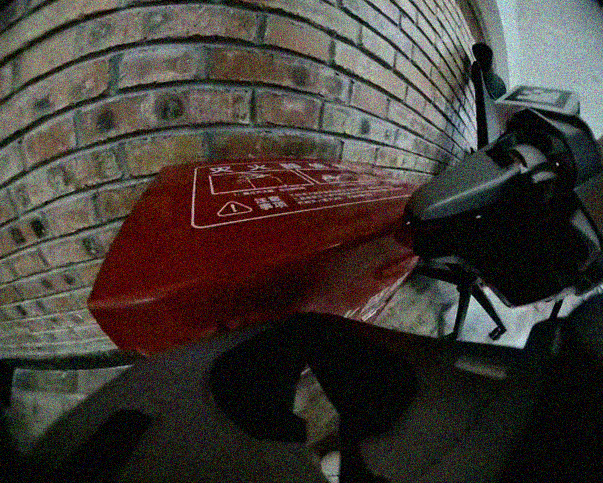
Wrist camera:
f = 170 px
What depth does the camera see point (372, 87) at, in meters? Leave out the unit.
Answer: 0.251
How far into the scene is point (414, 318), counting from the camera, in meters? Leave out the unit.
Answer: 0.630
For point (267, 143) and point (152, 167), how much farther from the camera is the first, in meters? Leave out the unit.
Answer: 0.066
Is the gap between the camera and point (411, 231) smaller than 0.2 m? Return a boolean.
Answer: true
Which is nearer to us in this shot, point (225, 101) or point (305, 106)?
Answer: point (225, 101)
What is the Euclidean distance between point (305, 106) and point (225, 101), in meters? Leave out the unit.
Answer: 0.126
